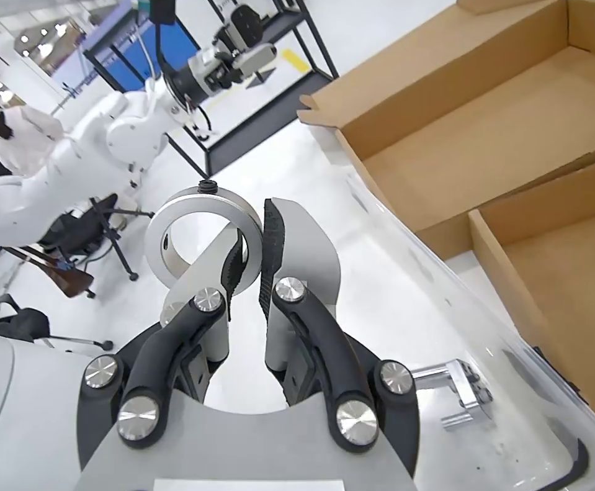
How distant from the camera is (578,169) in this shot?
0.780 ft

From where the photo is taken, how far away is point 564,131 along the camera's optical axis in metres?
0.321

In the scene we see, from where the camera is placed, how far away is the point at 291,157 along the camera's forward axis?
0.558m

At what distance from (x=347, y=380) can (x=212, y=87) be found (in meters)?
0.414

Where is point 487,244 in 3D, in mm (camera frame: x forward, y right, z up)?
(245, 147, 1)

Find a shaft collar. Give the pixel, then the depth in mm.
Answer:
(214,200), 120 mm

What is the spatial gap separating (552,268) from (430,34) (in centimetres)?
47.6

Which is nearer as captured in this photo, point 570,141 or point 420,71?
point 570,141

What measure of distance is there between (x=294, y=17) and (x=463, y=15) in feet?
2.992

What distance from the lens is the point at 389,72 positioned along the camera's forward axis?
50.1 centimetres

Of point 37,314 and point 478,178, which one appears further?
point 37,314

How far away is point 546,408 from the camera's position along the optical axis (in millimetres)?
221

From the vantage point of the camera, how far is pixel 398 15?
6.879 feet

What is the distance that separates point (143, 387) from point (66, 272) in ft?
7.932

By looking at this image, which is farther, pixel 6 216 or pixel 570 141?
pixel 6 216

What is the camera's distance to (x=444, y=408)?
0.257 meters

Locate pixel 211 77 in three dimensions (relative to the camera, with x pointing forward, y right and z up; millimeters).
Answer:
(369, -118, 226)

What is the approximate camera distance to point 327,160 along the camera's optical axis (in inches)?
19.56
